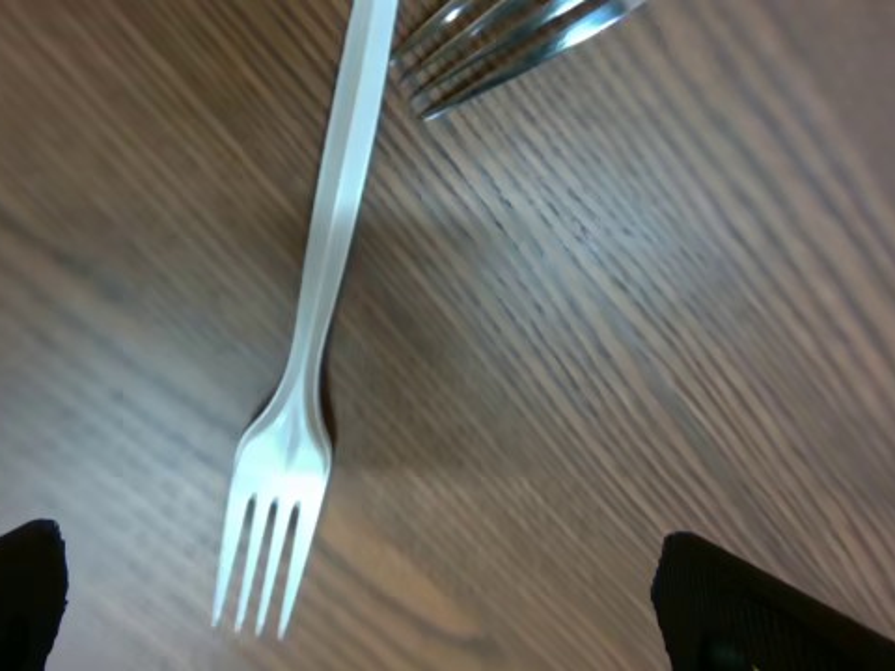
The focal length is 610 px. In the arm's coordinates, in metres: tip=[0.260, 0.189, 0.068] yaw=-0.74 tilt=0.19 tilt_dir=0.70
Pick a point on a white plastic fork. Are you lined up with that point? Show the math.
White plastic fork: pixel (284, 448)
Where the gripper would land: (354, 389)
Offset right in the picture ≈ -0.019 m
Offset up in the picture ≈ -0.018 m
Picture right, in the arm's axes = (cos(yaw), sin(yaw)) = (cos(-0.74), sin(-0.74)) = (0.738, -0.674)
Picture up, in the arm's axes = (-sin(yaw), cos(yaw)) = (0.674, 0.738)
Move = offset right × picture right + offset up × picture up = -0.019 × (0.738, -0.674) + (-0.018) × (0.674, 0.738) = (-0.026, 0.000) m
Goal = tip + move = (0.260, 0.189) + (-0.026, 0.000) = (0.234, 0.189) m
Distance to move = √((-0.026)² + 0.000²) = 0.026 m
Lined up (within 0.02 m)? 0.026 ≥ 0.02, so no
